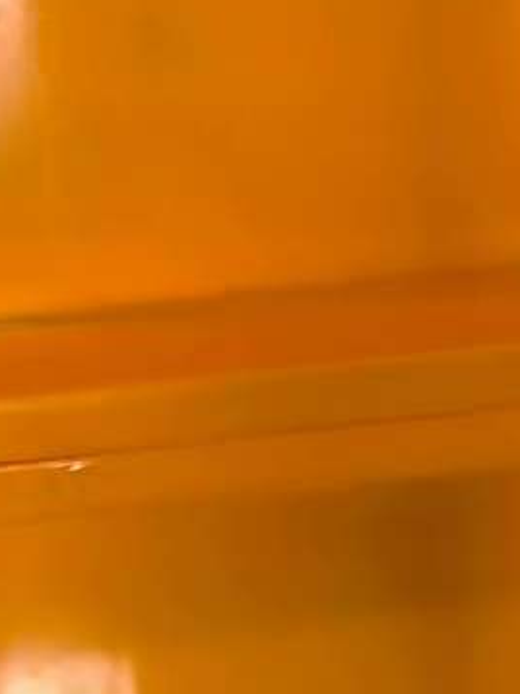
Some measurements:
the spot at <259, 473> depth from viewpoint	178 mm
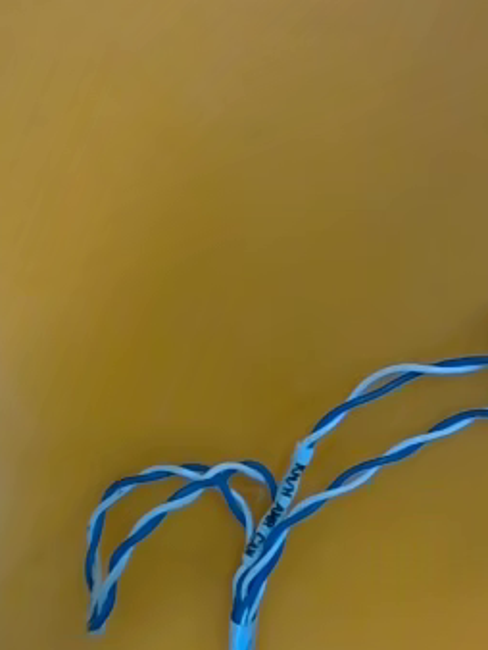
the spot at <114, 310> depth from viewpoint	113 mm
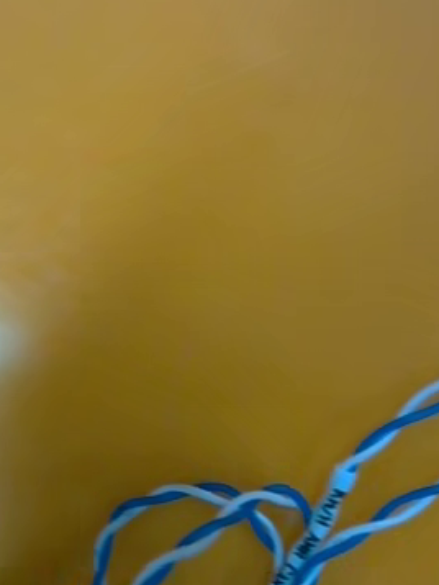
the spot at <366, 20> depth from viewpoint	74 mm
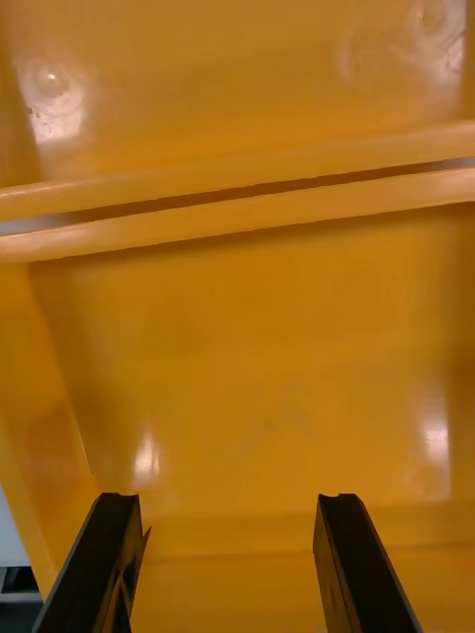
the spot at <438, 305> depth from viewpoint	251 mm
